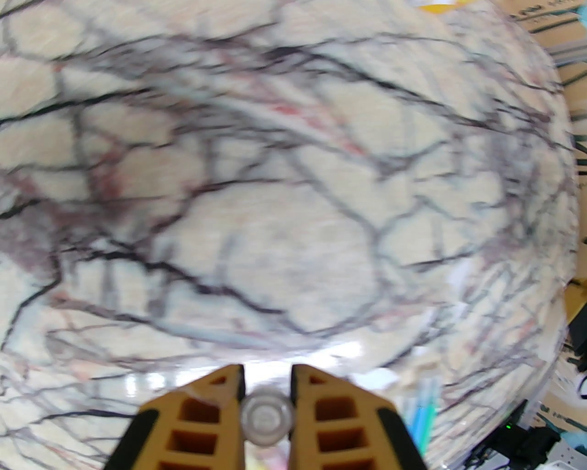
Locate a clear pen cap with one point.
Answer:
(268,418)

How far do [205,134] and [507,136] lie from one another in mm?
313

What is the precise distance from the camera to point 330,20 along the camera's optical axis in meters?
0.177

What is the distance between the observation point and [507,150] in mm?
241

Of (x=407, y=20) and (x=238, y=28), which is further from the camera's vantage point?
(x=407, y=20)

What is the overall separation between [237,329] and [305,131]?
0.124 m

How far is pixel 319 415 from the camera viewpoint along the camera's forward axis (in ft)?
0.231

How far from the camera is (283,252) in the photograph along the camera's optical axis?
0.582ft

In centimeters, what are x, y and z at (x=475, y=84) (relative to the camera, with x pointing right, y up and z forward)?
(20.9, 14.1, 22.3)

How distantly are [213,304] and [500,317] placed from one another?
31.3cm

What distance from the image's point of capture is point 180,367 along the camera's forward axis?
0.165 meters

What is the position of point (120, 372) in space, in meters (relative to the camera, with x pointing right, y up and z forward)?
(-0.089, -0.090, 0.155)

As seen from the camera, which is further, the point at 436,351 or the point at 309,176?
the point at 436,351

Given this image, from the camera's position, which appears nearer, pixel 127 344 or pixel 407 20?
pixel 127 344

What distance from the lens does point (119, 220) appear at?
15.2 cm

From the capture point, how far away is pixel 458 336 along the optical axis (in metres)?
0.231

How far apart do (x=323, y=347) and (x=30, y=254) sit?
0.635 feet

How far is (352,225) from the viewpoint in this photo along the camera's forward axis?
0.619ft
